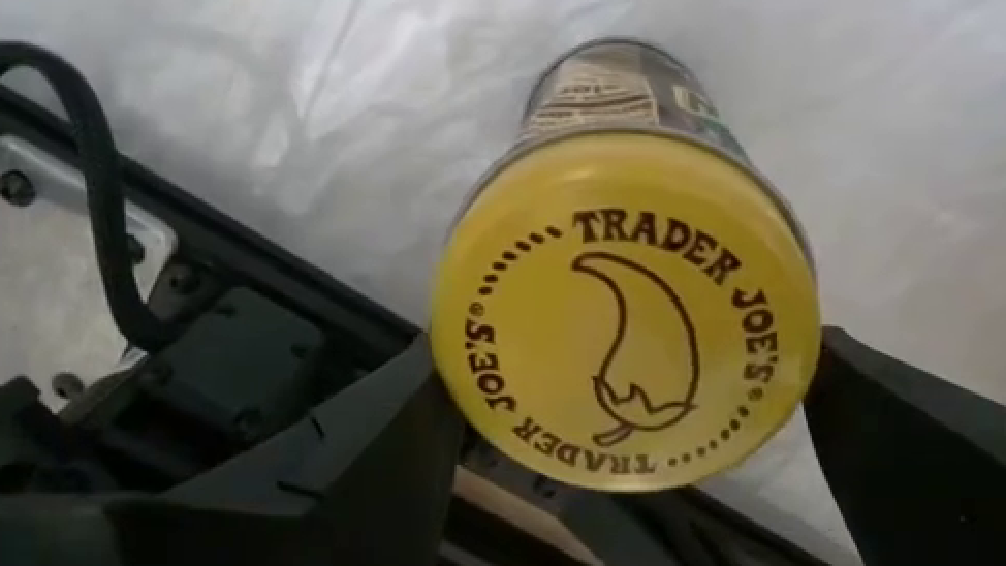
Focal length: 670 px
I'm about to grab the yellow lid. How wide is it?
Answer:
approx. 46 mm
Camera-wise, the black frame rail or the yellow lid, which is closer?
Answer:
the yellow lid
